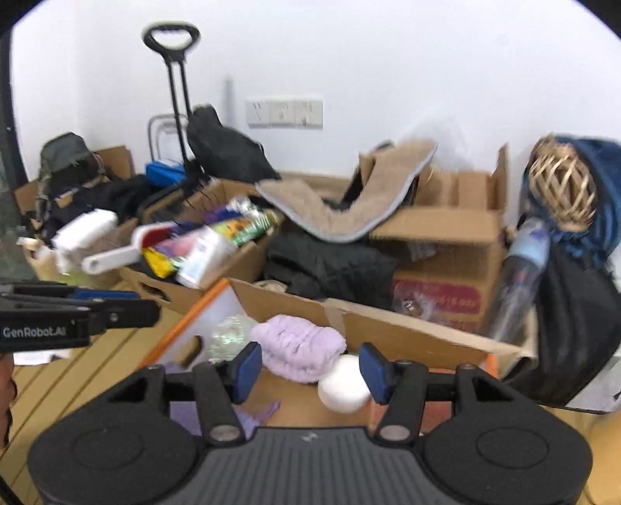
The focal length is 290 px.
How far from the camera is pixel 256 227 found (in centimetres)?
48.0

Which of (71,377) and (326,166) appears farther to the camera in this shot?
(326,166)

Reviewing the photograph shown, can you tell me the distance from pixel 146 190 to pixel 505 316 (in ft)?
3.300

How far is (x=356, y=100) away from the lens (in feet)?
2.124

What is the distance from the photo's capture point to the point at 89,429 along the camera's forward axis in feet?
0.144

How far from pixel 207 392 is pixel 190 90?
1.065 meters

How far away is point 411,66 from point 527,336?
64.1cm

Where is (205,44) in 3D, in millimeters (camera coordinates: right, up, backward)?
(-348, 772, -659)

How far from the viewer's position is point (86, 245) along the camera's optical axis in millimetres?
373

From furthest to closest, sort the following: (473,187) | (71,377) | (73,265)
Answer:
(473,187), (73,265), (71,377)

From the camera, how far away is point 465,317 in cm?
39.7

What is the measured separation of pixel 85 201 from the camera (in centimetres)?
69.6

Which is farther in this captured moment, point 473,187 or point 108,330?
point 473,187

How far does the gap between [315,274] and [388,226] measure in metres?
0.120

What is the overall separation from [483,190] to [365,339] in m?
0.454

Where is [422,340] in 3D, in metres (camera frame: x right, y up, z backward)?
(0.115, -0.062, -0.281)

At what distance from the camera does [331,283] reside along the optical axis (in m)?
0.361

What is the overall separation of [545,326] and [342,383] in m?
0.294

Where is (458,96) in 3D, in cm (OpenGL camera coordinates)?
(35.7, 44.6, -53.0)

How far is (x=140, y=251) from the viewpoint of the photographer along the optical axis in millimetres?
413

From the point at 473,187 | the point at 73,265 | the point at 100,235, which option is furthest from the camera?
the point at 473,187

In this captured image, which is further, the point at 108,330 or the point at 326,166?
the point at 326,166

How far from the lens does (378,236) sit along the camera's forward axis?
371 millimetres
